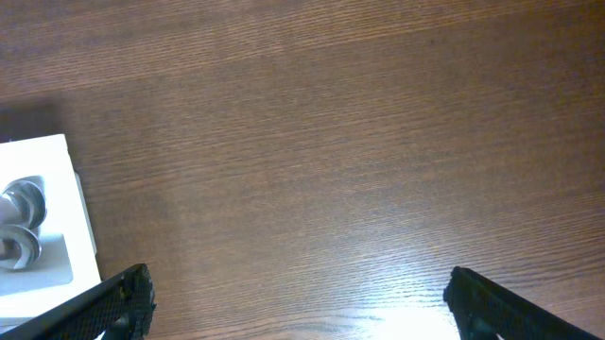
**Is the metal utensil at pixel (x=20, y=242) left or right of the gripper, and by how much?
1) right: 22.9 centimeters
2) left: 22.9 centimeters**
2

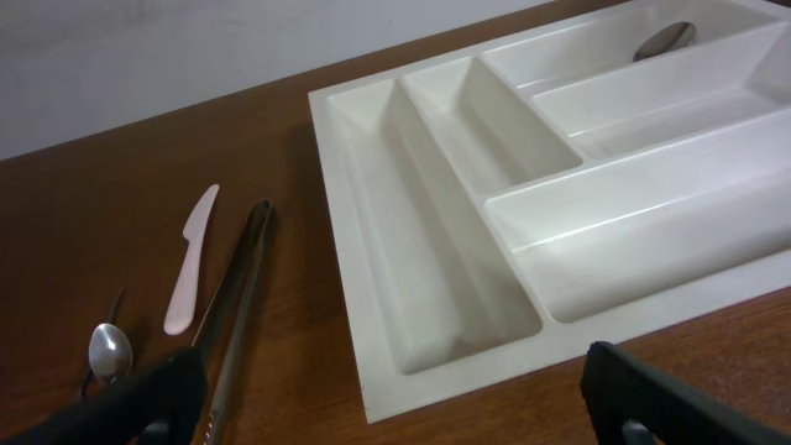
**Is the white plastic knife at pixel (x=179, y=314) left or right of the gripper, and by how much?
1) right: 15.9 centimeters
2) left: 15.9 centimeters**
2

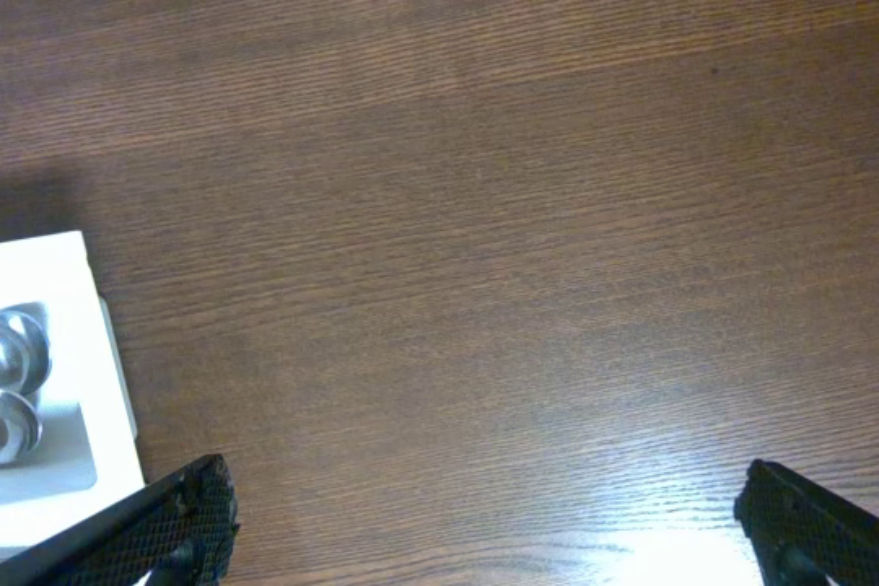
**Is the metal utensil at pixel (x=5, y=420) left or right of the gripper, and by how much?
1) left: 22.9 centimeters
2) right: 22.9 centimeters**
1

